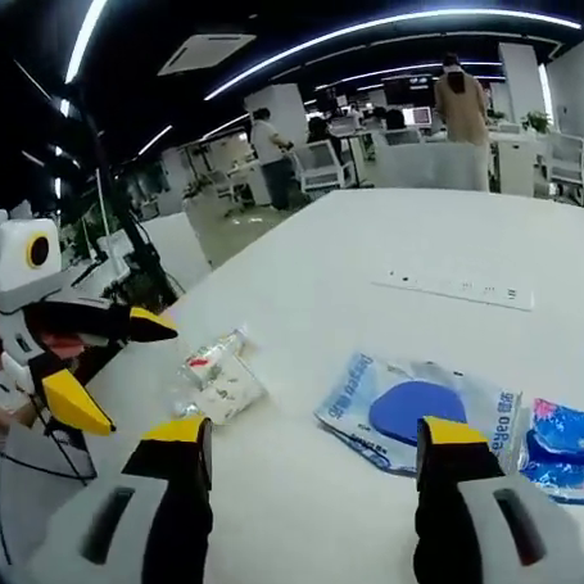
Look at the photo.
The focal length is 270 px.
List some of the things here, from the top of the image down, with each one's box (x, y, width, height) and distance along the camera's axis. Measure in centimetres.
1. white office chair: [382, 128, 40, 18], 216.9 cm
2. white office chair: [291, 140, 62, 54], 266.5 cm
3. white office chair: [377, 141, 112, 50], 88.4 cm
4. white office chair: [209, 169, 27, 33], 458.7 cm
5. green potted plant: [184, 176, 28, 22], 499.7 cm
6. white power strip: [372, 270, 162, 42], 40.0 cm
7. clear plastic packet: [171, 329, 95, 96], 30.7 cm
8. wet wipes packet: [314, 352, 207, 122], 30.5 cm

